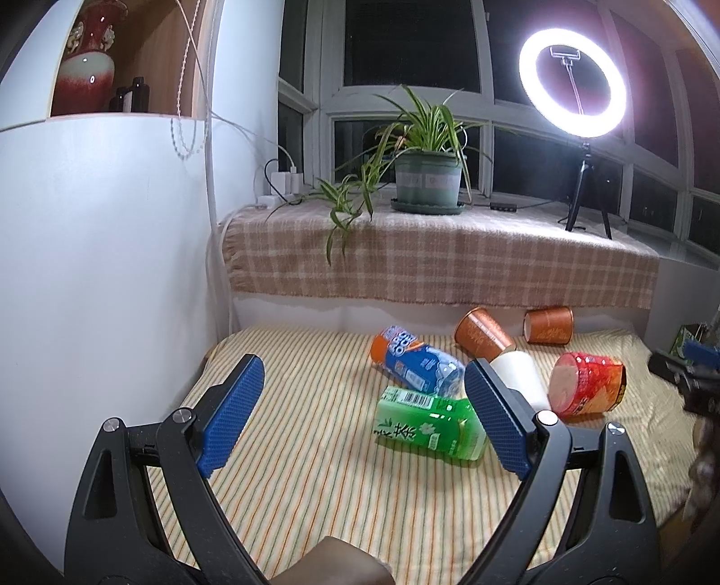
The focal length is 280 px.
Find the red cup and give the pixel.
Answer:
(590, 389)

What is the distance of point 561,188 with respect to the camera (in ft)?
3.166

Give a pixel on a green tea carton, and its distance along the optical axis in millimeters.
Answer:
(429, 427), 233 millimeters

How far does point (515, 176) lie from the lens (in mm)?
987

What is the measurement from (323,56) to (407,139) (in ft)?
2.590

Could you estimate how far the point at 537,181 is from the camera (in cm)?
97.7

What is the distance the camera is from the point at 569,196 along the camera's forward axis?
0.970 meters

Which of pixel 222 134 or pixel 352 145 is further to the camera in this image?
pixel 352 145

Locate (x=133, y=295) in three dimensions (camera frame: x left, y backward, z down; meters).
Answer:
(0.299, -0.273, 0.014)

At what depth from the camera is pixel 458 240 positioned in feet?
1.305

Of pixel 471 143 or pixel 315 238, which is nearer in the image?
pixel 315 238

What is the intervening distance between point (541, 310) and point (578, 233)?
0.174 meters

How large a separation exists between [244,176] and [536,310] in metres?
0.620

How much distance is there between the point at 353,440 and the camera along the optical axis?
272 millimetres

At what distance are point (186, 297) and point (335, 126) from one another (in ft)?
3.090

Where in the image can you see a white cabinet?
[104,270]

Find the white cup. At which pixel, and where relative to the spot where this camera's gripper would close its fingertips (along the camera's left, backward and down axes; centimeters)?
(523, 378), offset (-17.7, -12.4, 6.8)

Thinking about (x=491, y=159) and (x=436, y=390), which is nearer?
(x=436, y=390)

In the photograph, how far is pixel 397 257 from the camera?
42.0cm

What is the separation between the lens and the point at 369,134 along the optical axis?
1.020 metres

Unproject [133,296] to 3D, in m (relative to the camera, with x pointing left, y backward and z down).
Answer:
(0.299, -0.272, 0.015)

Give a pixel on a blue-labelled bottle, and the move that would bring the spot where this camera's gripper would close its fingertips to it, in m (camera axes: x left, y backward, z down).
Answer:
(416, 361), offset (-0.066, -0.186, 0.056)

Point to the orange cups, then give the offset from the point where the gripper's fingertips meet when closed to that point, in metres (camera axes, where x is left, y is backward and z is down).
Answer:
(484, 336), offset (-0.181, -0.242, 0.040)
